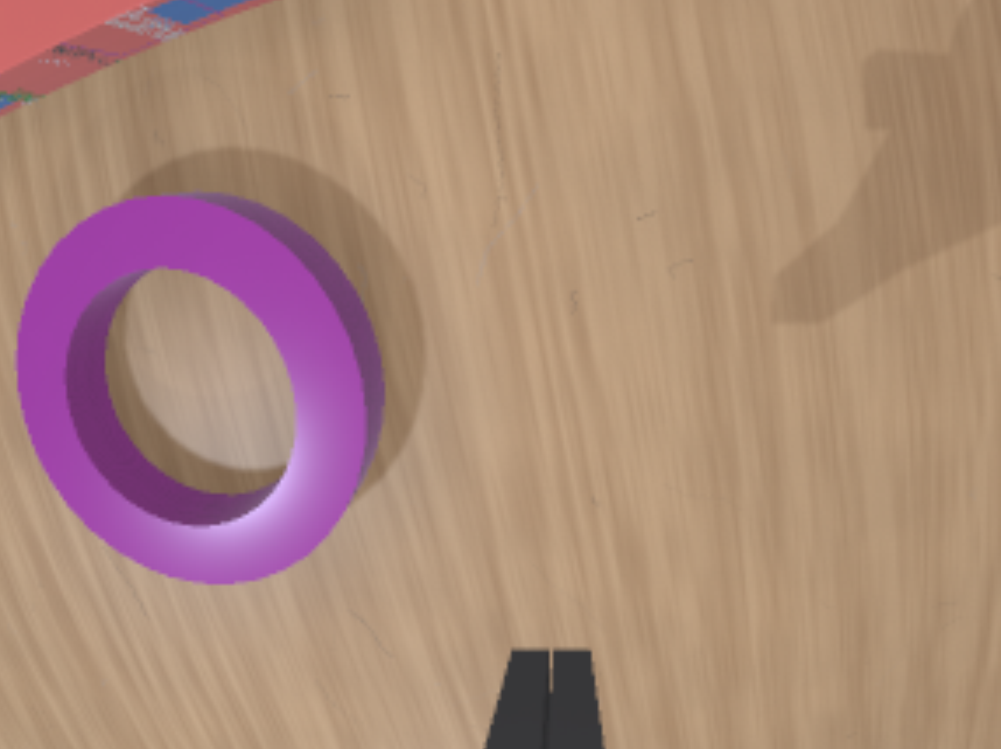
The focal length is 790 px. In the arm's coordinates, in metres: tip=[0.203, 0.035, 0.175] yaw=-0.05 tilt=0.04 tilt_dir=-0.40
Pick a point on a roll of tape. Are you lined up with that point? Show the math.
Roll of tape: at (96, 435)
Spot straight below the gripper: (553, 461)
Offset right in the image ~ -0.142 m
Offset up in the image ~ 0.010 m
Image right, in the arm's axes = (cos(yaw), sin(yaw)) = (cos(-0.05), sin(-0.05)) = (0.999, -0.050)
Image up, in the arm's axes = (-sin(yaw), cos(yaw)) = (0.050, 0.999)
Move = offset right * image right + offset up * image up = -0.142 * (0.999, -0.050) + 0.010 * (0.050, 0.999) = (-0.141, 0.017) m
Target = tip + move = (0.203, 0.035) + (-0.141, 0.017) = (0.062, 0.052) m
Distance to move = sqrt((-0.141)**2 + 0.017**2) = 0.142 m
Lined up (within 0.02 m)? 0.142 >= 0.02, so no
